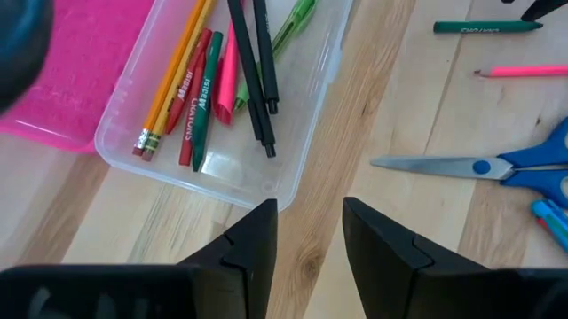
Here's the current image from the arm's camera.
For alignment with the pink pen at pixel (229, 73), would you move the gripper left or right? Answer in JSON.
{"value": "left"}

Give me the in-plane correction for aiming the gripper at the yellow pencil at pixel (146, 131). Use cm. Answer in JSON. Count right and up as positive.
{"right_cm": -11.2, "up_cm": 0.5}

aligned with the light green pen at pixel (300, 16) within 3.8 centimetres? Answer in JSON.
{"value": false}

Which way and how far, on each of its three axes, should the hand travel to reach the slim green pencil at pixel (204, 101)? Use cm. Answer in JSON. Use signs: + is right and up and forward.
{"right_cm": -6.9, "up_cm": 2.6, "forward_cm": 11.2}

